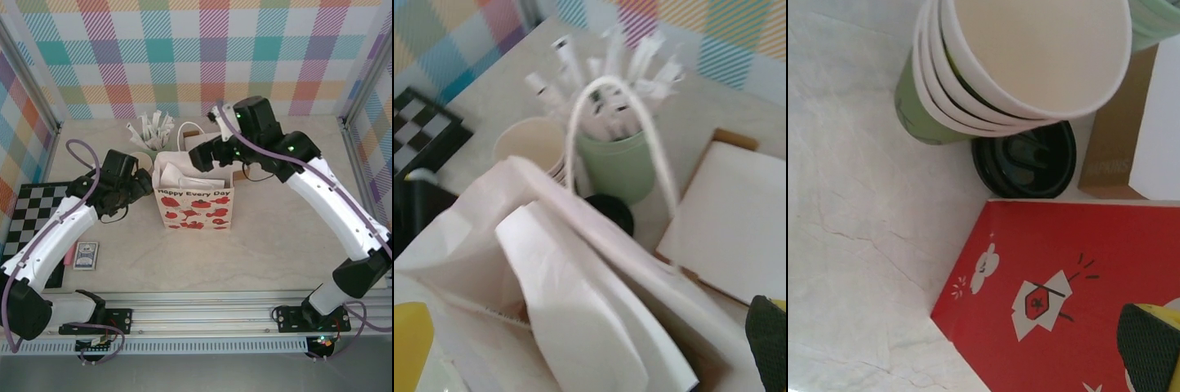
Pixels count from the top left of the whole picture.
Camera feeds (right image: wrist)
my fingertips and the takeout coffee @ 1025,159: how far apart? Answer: approximately 22 cm
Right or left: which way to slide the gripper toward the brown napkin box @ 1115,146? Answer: right
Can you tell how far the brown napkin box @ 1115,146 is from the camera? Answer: approximately 31 cm
